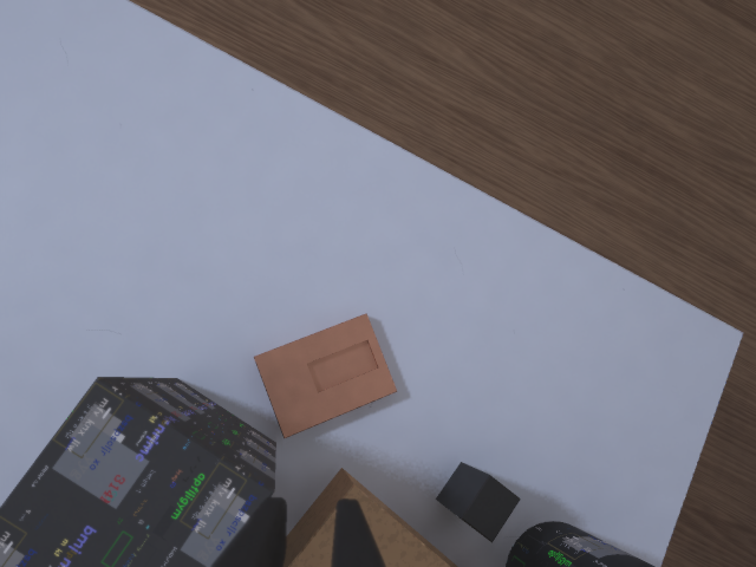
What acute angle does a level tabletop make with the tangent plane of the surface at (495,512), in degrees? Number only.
0
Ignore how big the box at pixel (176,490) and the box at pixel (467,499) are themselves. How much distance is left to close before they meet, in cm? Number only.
10.8
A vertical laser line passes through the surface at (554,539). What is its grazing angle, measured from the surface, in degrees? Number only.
0
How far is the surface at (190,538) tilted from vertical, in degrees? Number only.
90
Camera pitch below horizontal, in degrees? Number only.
77
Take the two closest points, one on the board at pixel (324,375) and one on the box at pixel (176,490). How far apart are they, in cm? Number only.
0.5
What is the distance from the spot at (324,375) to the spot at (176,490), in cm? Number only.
18.3
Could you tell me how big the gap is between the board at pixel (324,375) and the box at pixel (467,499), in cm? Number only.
6.3
